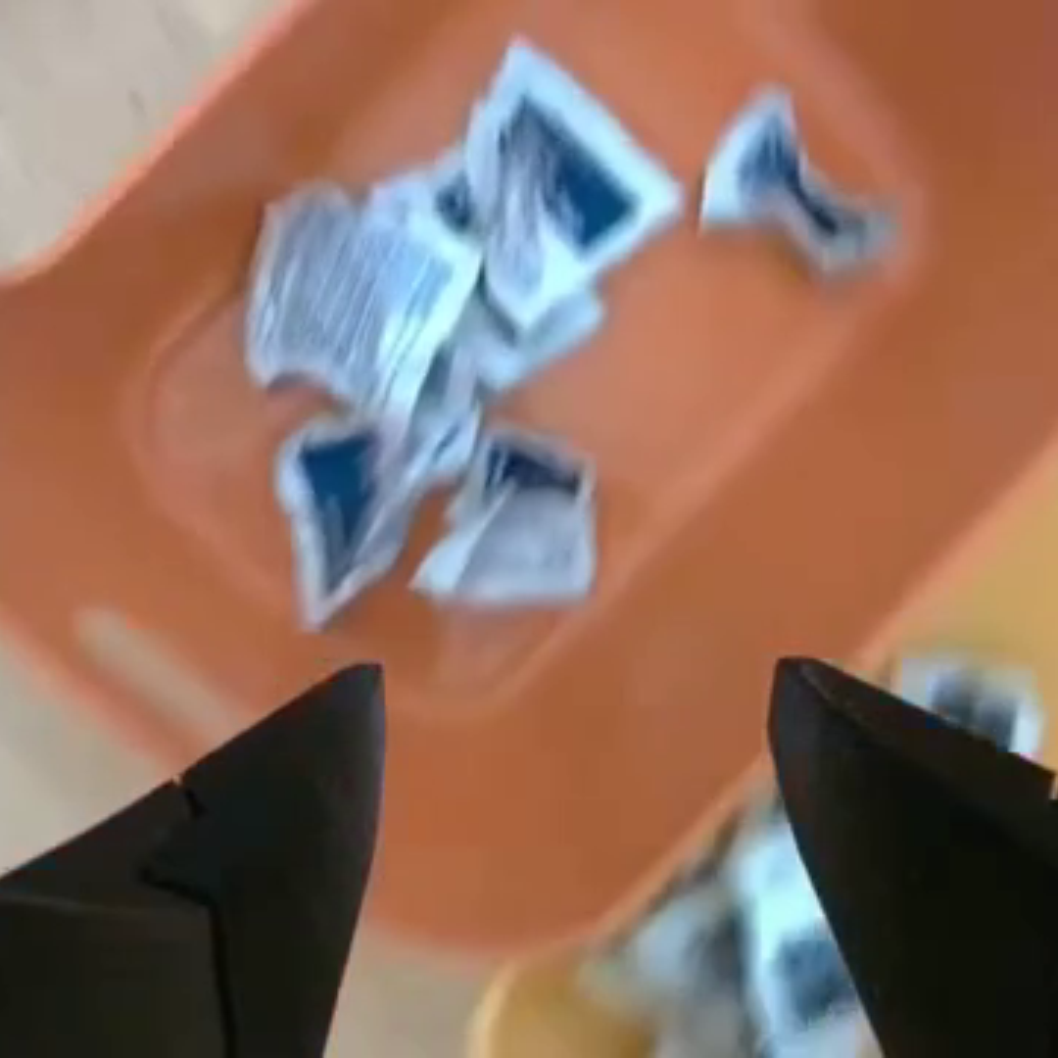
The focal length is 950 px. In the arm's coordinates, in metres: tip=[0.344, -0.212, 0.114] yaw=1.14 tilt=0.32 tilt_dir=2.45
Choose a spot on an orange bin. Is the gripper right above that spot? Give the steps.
Orange bin: at (1009, 351)
Where the gripper would land: (491, 596)
Gap right in the picture ≈ 0.094 m
Gap up in the picture ≈ 0.050 m
Picture right, in the arm's axes = (cos(yaw), sin(yaw)) = (cos(1.14), sin(1.14)) = (0.418, 0.909)
Picture up, in the arm's axes = (-sin(yaw), cos(yaw)) = (-0.909, 0.418)
Move = gap right × picture right + gap up × picture up = 0.094 × (0.418, 0.909) + 0.050 × (-0.909, 0.418) = (-0.006, 0.106) m
New position = tip + move = (0.344, -0.212) + (-0.006, 0.106) = (0.338, -0.106) m
Distance to move = √((-0.006)² + 0.106²) = 0.106 m
Lined up (within 0.02 m)? 0.106 ≥ 0.02, so no
